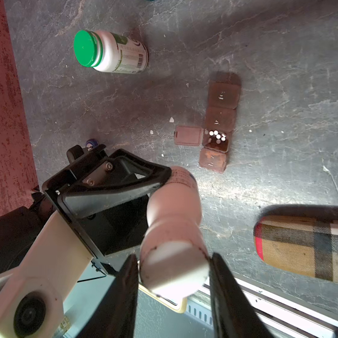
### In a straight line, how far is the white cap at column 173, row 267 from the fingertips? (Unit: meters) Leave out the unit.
0.007

